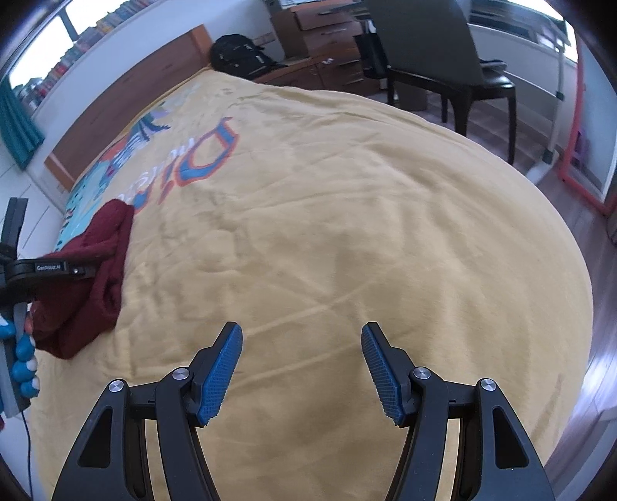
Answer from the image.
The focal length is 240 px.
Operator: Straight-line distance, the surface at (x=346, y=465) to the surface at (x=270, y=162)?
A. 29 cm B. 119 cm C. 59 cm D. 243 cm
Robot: A. 29 cm
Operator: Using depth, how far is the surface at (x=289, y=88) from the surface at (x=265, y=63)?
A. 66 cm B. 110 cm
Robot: B. 110 cm
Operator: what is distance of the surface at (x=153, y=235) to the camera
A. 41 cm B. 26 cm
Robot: B. 26 cm
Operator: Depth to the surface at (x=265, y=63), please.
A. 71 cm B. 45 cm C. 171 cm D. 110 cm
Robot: D. 110 cm
